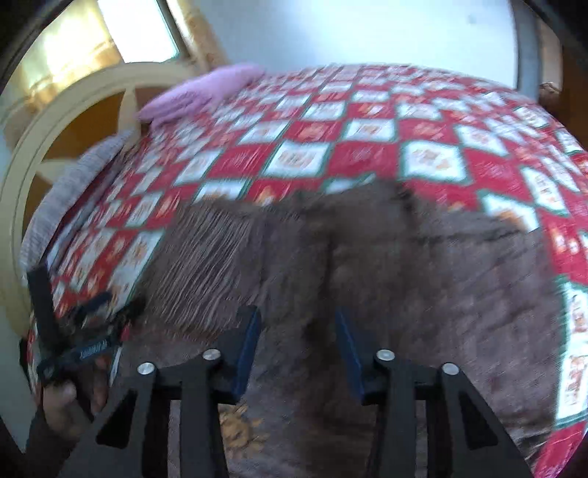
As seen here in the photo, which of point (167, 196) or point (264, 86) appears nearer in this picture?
point (167, 196)

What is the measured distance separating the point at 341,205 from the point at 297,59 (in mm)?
1710

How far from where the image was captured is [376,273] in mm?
168

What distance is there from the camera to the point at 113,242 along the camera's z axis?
332 mm

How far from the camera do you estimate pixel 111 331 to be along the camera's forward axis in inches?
5.77

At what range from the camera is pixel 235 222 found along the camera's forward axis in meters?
0.25

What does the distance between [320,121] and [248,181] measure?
207 mm

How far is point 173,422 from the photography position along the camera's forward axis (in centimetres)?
13.1

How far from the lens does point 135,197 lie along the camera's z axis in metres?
0.42

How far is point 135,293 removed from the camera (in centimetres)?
22.7

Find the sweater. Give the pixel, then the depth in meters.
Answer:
(404, 279), 0.157 meters

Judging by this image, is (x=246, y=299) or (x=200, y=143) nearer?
(x=246, y=299)

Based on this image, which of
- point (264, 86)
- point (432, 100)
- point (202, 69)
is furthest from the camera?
point (202, 69)

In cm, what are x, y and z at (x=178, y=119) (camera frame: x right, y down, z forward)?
(-52.7, -59.8, 78.1)

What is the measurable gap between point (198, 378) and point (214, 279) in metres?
0.16

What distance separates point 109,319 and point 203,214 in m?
0.16

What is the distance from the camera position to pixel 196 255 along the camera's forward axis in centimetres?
22.8

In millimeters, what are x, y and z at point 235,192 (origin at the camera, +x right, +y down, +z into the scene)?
(-86, -85, 300)
